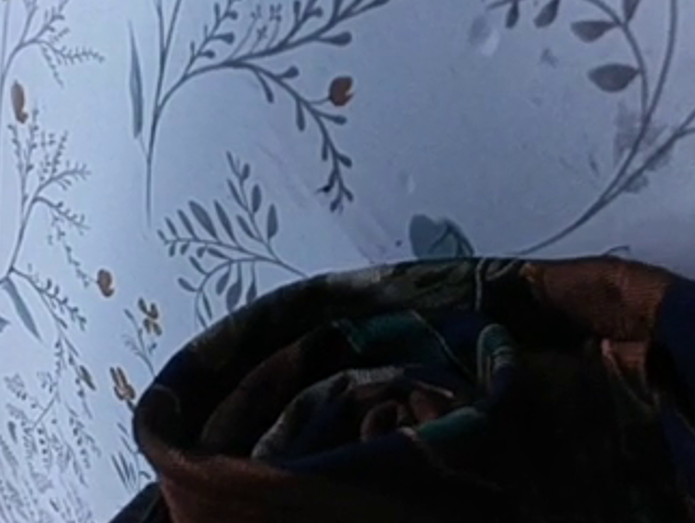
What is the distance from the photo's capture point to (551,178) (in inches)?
4.09

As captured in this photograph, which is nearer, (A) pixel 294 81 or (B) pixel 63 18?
(A) pixel 294 81

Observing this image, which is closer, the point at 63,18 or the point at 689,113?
the point at 689,113

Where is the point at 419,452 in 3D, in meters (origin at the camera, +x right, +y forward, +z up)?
(0.007, 0.073, -0.019)

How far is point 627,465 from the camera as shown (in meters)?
0.089

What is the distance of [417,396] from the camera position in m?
0.093

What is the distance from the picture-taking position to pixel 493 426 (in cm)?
8.0

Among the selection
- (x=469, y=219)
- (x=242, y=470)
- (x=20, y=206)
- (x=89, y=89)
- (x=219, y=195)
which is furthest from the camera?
(x=20, y=206)

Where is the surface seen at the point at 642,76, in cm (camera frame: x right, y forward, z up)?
(3.9, 8.9, 2.4)

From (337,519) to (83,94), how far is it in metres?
0.166

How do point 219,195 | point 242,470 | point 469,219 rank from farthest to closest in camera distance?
point 219,195
point 469,219
point 242,470

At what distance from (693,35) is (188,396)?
78 millimetres

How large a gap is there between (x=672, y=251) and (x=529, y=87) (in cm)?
3.1

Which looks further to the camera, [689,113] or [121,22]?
[121,22]

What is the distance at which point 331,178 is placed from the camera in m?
0.137

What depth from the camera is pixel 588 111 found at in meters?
0.096

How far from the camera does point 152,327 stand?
0.209 metres

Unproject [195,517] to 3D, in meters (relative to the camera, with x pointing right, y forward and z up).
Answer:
(-0.016, 0.075, -0.028)

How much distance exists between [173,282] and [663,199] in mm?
133

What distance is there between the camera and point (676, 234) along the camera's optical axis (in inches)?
3.65

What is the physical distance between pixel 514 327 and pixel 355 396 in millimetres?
25

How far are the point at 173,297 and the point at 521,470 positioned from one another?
0.127 meters

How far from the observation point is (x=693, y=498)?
0.259ft
